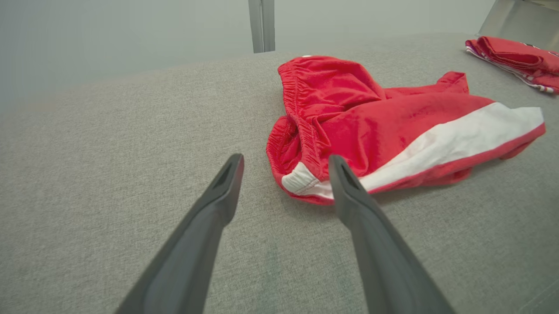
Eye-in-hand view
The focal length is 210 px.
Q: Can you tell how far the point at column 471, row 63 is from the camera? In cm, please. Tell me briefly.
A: I'd estimate 37 cm.
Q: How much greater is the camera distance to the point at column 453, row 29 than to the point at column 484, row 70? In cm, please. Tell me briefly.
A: The point at column 453, row 29 is 52 cm farther back.
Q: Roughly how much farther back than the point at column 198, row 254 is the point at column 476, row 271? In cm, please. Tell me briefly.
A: 9 cm farther.
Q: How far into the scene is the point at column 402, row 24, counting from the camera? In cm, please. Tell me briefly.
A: I'd estimate 79 cm.
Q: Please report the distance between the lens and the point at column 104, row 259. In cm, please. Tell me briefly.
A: It's about 15 cm away.
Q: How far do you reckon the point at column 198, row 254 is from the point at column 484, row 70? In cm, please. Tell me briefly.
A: Roughly 50 cm in a straight line.
